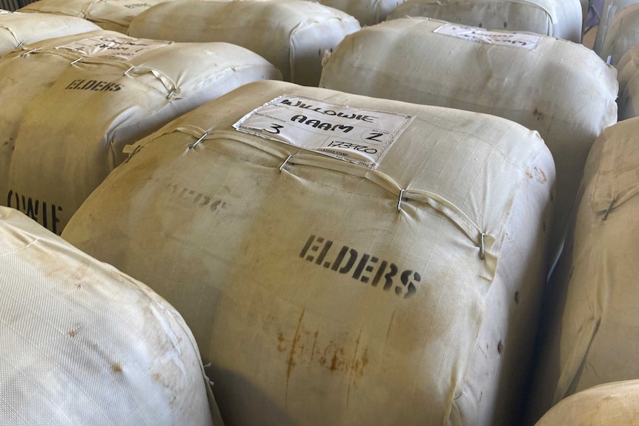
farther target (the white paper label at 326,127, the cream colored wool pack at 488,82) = The cream colored wool pack
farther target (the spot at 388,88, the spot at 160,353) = The spot at 388,88
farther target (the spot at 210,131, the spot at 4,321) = The spot at 210,131
